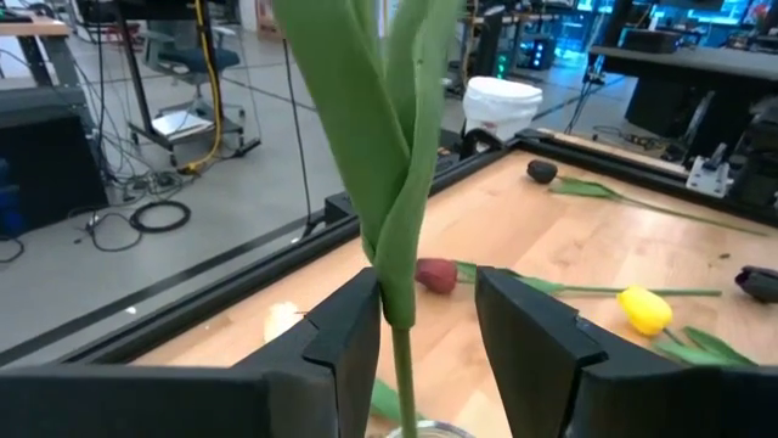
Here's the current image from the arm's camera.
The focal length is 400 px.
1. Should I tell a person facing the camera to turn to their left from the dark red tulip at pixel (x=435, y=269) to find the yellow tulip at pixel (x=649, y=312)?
yes
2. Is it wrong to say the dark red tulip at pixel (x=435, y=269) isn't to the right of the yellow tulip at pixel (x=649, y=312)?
no
